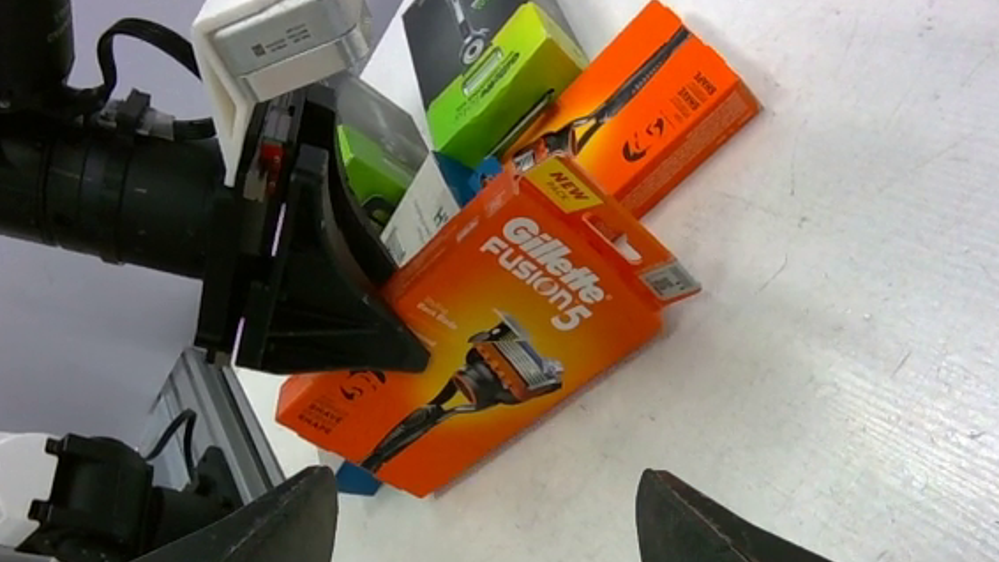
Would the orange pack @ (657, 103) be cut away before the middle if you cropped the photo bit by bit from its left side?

no

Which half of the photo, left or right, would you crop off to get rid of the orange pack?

right

